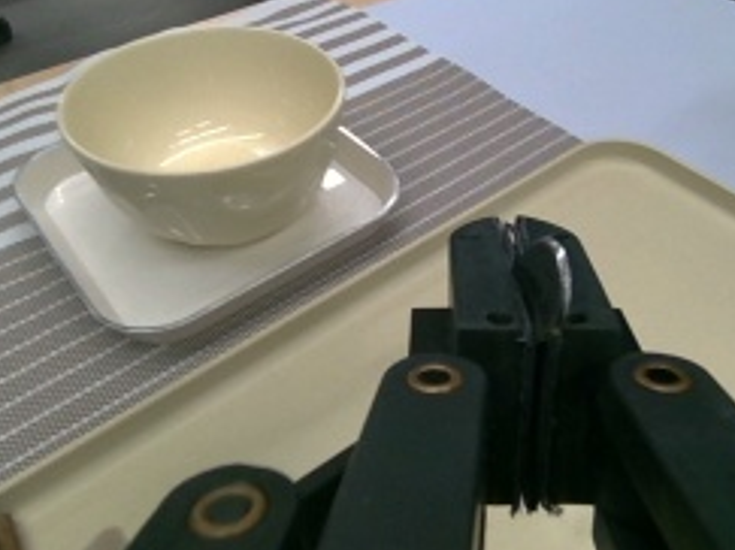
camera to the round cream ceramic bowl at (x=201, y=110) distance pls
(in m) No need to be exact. 0.33 metres from the camera.
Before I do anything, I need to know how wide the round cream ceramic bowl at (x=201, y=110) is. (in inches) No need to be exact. Probably around 4 inches.
